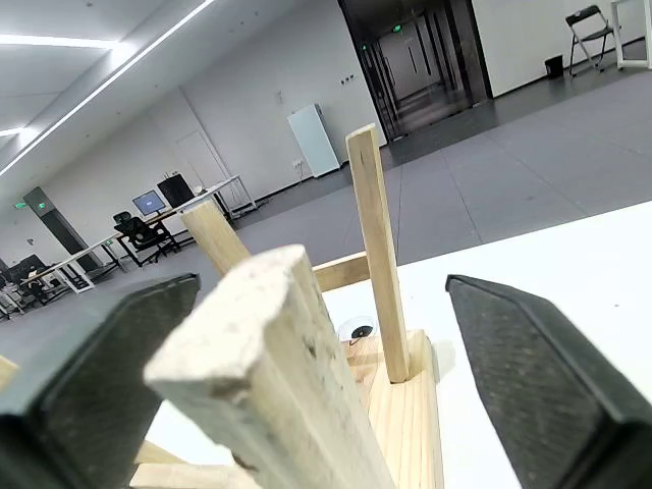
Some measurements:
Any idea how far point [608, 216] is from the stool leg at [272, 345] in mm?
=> approx. 487 mm
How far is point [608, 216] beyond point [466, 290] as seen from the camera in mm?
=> approx. 289 mm
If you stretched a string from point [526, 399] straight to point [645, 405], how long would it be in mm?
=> approx. 23 mm
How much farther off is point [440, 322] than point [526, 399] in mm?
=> approx. 281 mm
